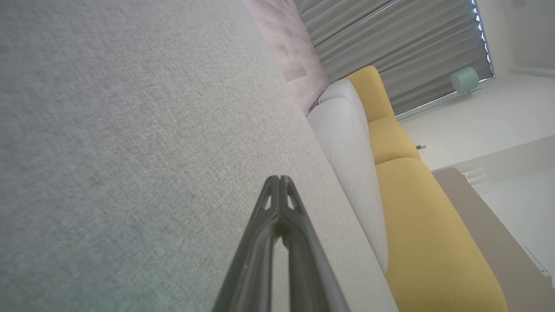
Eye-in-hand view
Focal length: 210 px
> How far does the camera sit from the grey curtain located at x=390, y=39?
9.6ft.
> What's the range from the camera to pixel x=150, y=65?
0.5ft.
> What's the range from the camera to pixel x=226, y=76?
0.7ft.
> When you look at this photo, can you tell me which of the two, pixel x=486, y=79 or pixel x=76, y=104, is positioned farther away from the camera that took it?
Pixel x=486, y=79.
